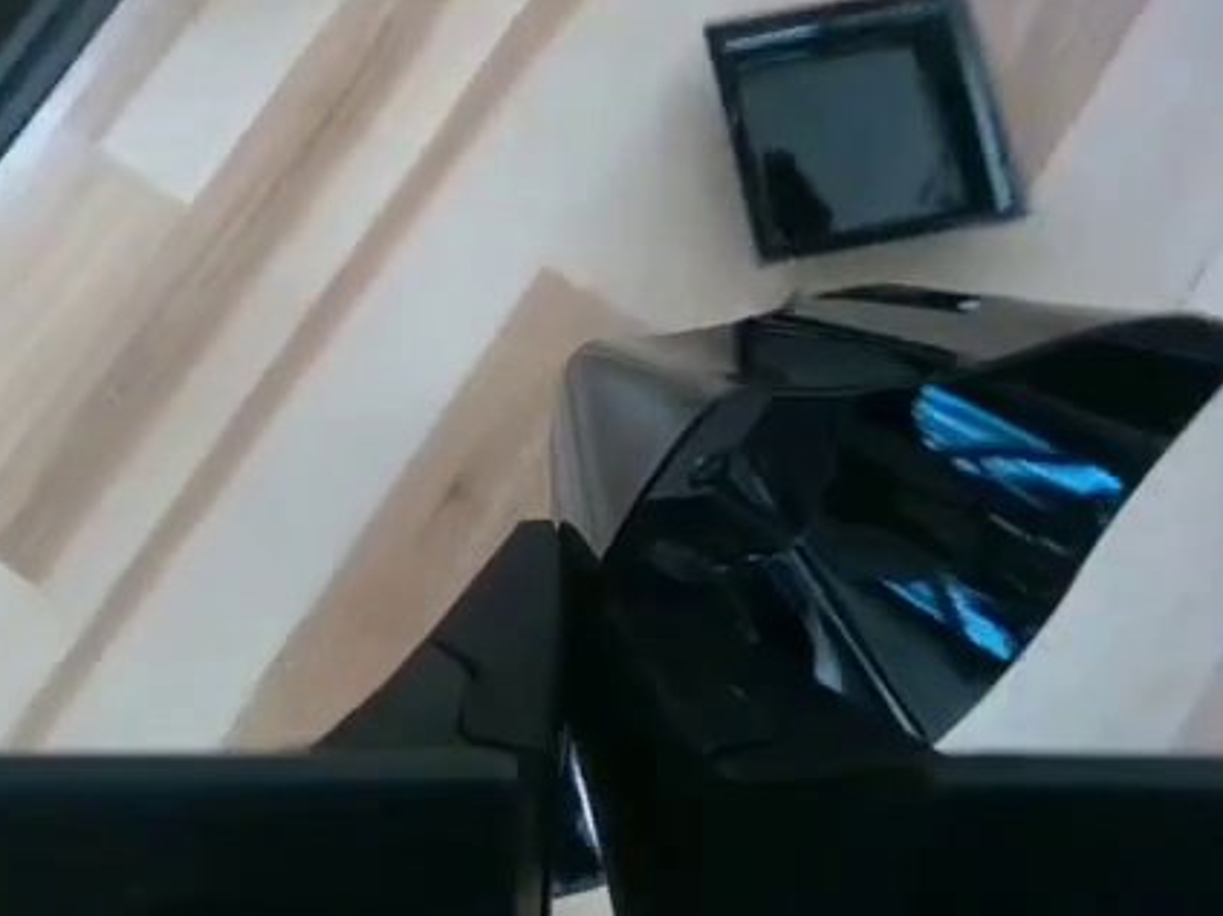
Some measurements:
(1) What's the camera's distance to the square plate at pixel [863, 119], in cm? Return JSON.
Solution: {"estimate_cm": 22.6}
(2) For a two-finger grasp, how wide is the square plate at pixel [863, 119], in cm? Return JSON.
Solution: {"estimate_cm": 6.2}
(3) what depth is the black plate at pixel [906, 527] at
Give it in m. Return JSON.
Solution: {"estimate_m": 0.108}
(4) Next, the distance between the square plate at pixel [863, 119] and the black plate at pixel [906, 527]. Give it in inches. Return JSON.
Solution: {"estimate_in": 5.9}
